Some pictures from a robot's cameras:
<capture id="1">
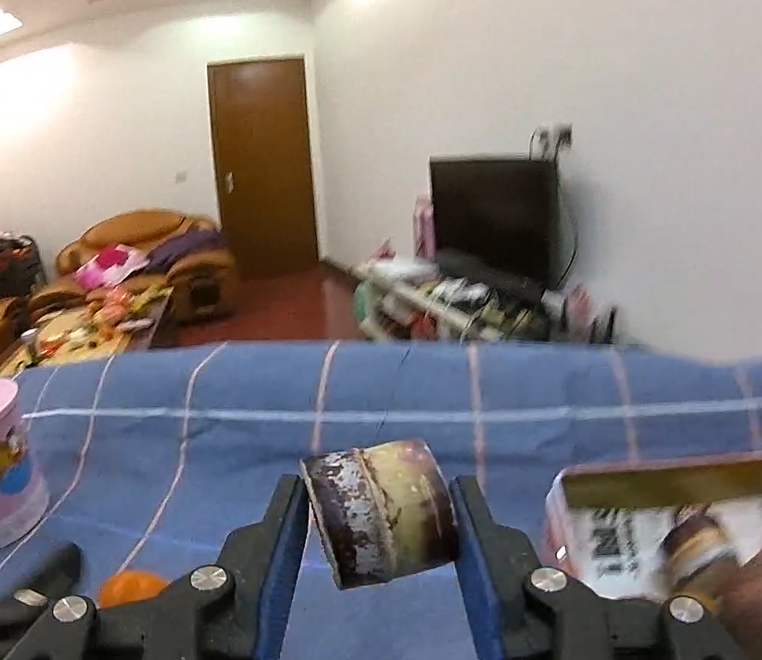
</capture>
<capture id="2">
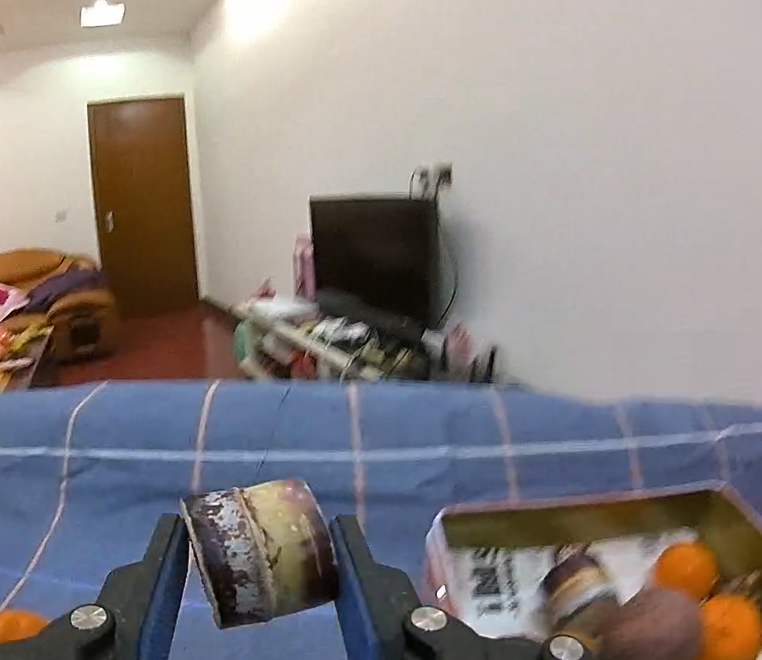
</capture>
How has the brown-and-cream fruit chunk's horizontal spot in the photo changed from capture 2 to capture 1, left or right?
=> right
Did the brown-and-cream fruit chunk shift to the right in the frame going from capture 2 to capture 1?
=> yes
